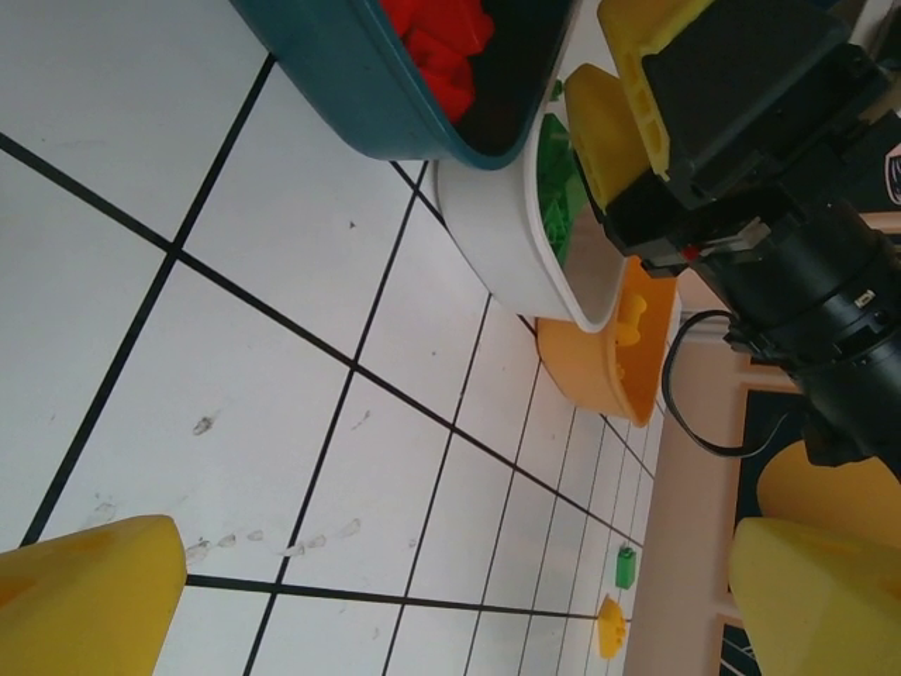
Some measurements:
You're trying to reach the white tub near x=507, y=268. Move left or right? right
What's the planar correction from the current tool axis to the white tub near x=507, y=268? 3.1 cm right, 3.1 cm down
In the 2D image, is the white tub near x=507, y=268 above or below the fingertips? above
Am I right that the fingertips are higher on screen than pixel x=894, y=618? yes
